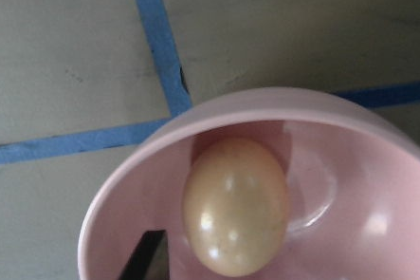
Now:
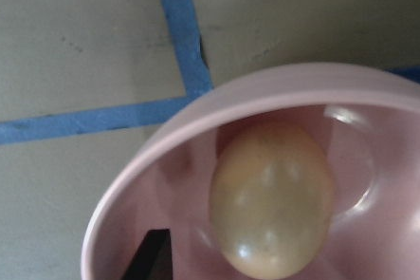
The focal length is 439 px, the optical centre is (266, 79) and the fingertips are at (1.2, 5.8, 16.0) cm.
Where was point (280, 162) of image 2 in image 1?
[241, 171]
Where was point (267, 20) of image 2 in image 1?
[237, 52]
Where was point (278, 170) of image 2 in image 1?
[239, 178]
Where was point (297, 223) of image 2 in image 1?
[256, 224]
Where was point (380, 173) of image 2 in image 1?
[337, 183]
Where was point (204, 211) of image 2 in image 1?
[182, 218]
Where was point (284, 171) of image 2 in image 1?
[245, 178]
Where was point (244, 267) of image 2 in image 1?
[212, 264]
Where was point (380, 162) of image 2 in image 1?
[336, 174]
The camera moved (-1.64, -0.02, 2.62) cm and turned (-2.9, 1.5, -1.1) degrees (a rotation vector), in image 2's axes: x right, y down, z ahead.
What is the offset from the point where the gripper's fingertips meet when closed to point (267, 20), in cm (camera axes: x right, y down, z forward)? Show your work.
In image 1: (237, 52)
Lens distortion: small
Corrected for the turn = (237, 52) rotated by (2.9, -1.5, 1.1) degrees = (226, 29)
Parallax in x = 226 - 267 = -41 px
Pixels from centre = 226 - 266 = -40 px
Depth = (focal length · move right - pixels from centre · move ahead) / parallax = (439 · (-1.64) - (-40) · 2.62) / (-41) = (-719.96 - (-104.8)) / (-41) = -615.16 / (-41) = 15.0 cm
Right of the camera = (x - centre x) · depth / focal length = (267 - 266) · 15.0 / 439 = 0.0 cm
Down from the camera = (y - centre y) · depth / focal length = (20 - 79) · 15.0 / 439 = -2.0 cm
From the fingertips = (right, down, depth) - fingertips = (0.0, -2.0, 15.0) - (1.2, 5.8, 16.0) = (-1.2, -7.8, -1.0) cm
Between the fingers? no
